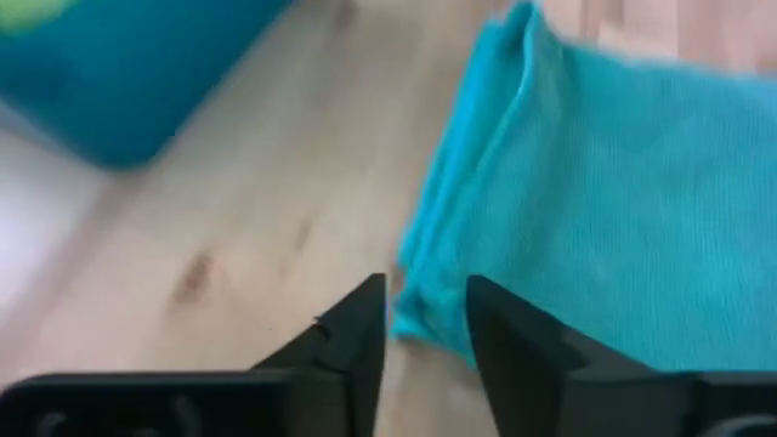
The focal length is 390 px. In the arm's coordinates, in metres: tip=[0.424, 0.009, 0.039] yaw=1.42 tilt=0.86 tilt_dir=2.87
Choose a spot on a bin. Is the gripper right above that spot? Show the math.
Bin: pixel (122, 73)
Where the gripper would land: (417, 307)
Offset right in the image ≈ -0.092 m
Offset up in the image ≈ 0.059 m
Image right, in the arm's axes = (cos(yaw), sin(yaw)) = (cos(1.42), sin(1.42)) = (0.150, 0.989)
Image up, in the arm's axes = (-sin(yaw), cos(yaw)) = (-0.989, 0.150)
Move = offset right · image right + offset up · image up = -0.092 · (0.150, 0.989) + 0.059 · (-0.989, 0.150) = (-0.072, -0.082) m
New position = tip + move = (0.424, 0.009) + (-0.072, -0.082) = (0.352, -0.073) m
Length of the move = √((-0.072)² + (-0.082)²) = 0.109 m
Lined up (within 0.02 m)? 0.109 ≥ 0.02, so no
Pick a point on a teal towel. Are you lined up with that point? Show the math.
Teal towel: pixel (608, 208)
Where the gripper would land: (417, 307)
Offset right in the image ≈ 0.072 m
Offset up in the image ≈ 0.038 m
Image right, in the arm's axes = (cos(yaw), sin(yaw)) = (cos(1.42), sin(1.42)) = (0.150, 0.989)
Image up, in the arm's axes = (-sin(yaw), cos(yaw)) = (-0.989, 0.150)
Move = offset right · image right + offset up · image up = 0.072 · (0.150, 0.989) + 0.038 · (-0.989, 0.150) = (-0.027, 0.077) m
New position = tip + move = (0.424, 0.009) + (-0.027, 0.077) = (0.397, 0.086) m
Length of the move = √((-0.027)² + 0.077²) = 0.082 m
Lined up (within 0.02 m)? 0.082 ≥ 0.02, so no
